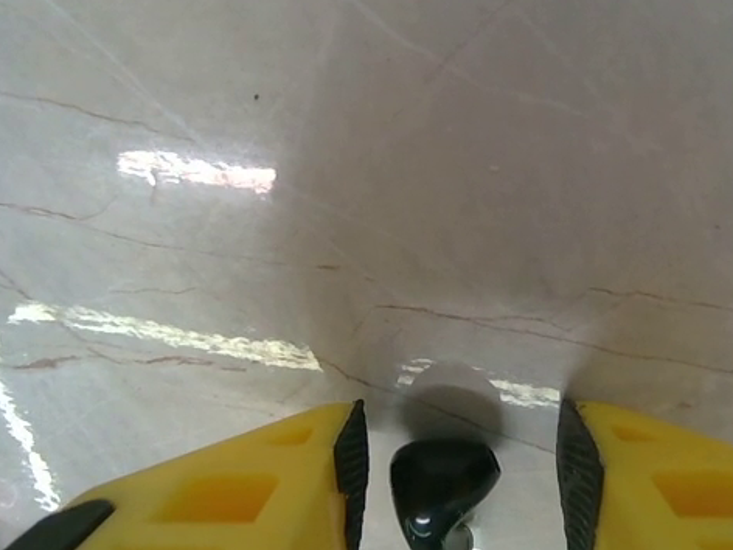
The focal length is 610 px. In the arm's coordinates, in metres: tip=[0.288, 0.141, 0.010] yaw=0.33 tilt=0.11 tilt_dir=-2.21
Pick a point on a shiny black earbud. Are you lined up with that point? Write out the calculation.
Shiny black earbud: pixel (438, 477)
Going straight down, the gripper lands at: (460, 434)
Gap right in the picture ≈ -0.003 m
Gap up in the picture ≈ -0.001 m
Picture right, in the arm's axes = (cos(yaw), sin(yaw)) = (cos(0.33), sin(0.33)) = (0.946, 0.324)
Picture up, in the arm's axes = (-sin(yaw), cos(yaw)) = (-0.324, 0.946)
Move = gap right × picture right + gap up × picture up = -0.003 × (0.946, 0.324) + (-0.001) × (-0.324, 0.946) = (-0.003, -0.002) m
New position = tip + move = (0.288, 0.141) + (-0.003, -0.002) = (0.285, 0.139) m
Distance to move = √((-0.003)² + (-0.002)²) = 0.004 m
Lined up (within 0.02 m)? 0.004 < 0.02, so yes
